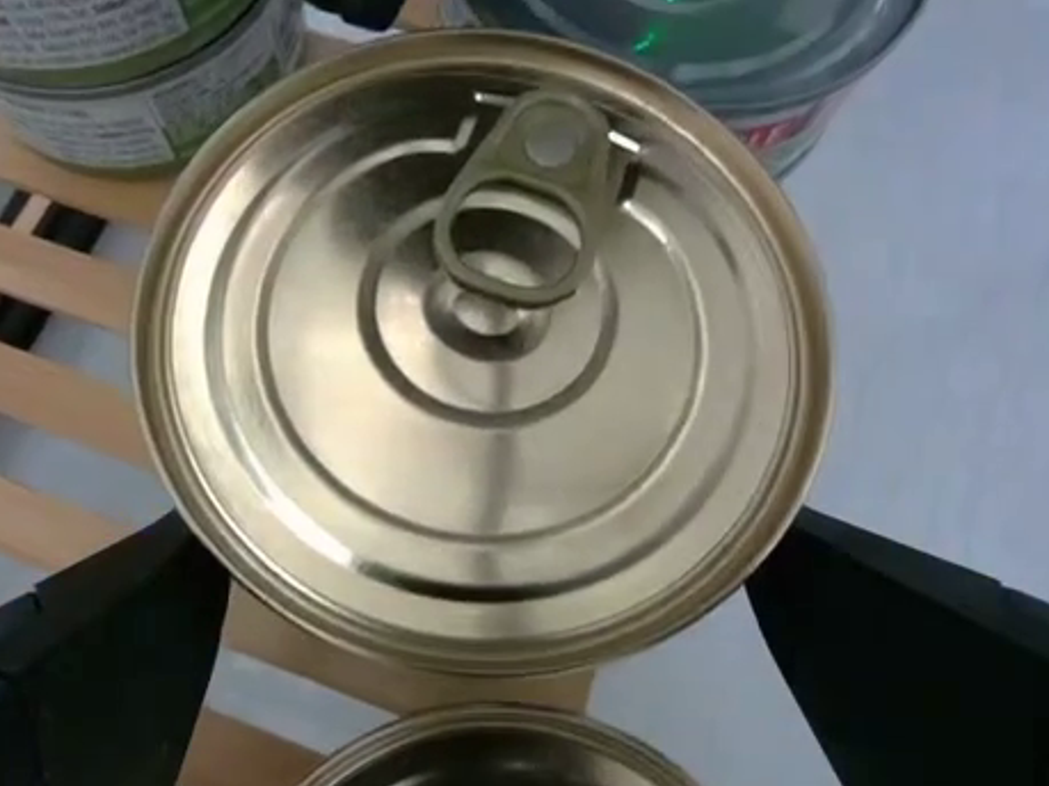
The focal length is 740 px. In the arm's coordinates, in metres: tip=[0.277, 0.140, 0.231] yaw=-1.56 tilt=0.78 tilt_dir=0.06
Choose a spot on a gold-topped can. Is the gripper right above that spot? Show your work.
Gold-topped can: pixel (481, 339)
Going straight down, the gripper lands at: (486, 532)
Offset right in the picture ≈ -0.001 m
Offset up in the picture ≈ 0.020 m
Picture right, in the arm's axes = (cos(yaw), sin(yaw)) = (cos(-1.56), sin(-1.56)) = (0.011, -1.000)
Picture up, in the arm's axes = (-sin(yaw), cos(yaw)) = (1.000, 0.011)
Move = offset right · picture right + offset up · picture up = -0.001 · (0.011, -1.000) + 0.020 · (1.000, 0.011) = (0.020, 0.001) m
Target = tip + move = (0.277, 0.140) + (0.020, 0.001) = (0.297, 0.141) m
Length of the move = √(0.020² + 0.001²) = 0.02002 m
Lined up (within 0.02 m)? 0.02002 ≥ 0.02, so no
